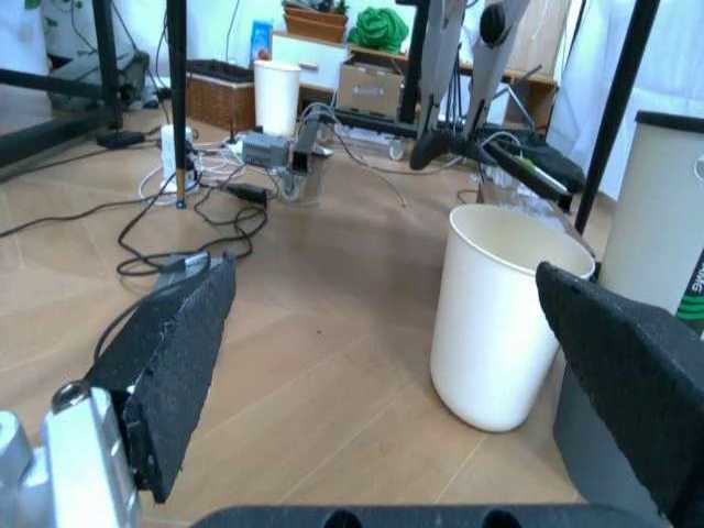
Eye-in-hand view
Estimate the distance between the camera and the cream bin at x=496, y=319.

1.7 feet

What is the distance between the camera and pixel x=31, y=34?

6.8 feet

Need depth of pixel x=271, y=66 from the camera.

5.7 feet

What depth does the camera see pixel x=296, y=162 at?

3.9 feet

For pixel x=361, y=234 and pixel x=165, y=372, which is farther from the camera?

Pixel x=361, y=234

How far is pixel x=296, y=162 located from the cream bin at x=496, y=319?

2.8 feet

I'd like to know the distance between pixel x=361, y=234 and pixel x=136, y=46.

5.8 feet

